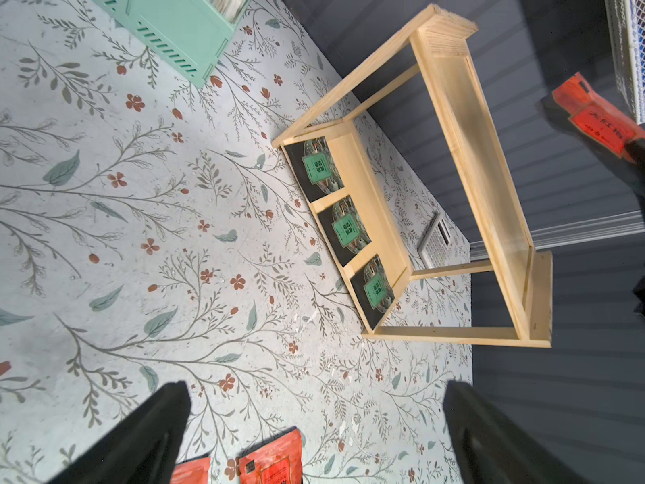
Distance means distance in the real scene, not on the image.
A straight line from point (261, 108) to point (178, 75) would be 0.109 m long.
From the lens, point (261, 108) is about 0.378 m away.
Looking through the camera, point (178, 75) is about 0.300 m away.
In the comparison between point (567, 283) and point (184, 227), the closer to the camera is point (184, 227).
In this image, the depth of point (508, 56) is roughly 0.473 m.
Between point (184, 227) and point (508, 56), the distance is 0.574 m.
From the lens, point (159, 216) is about 0.260 m away.
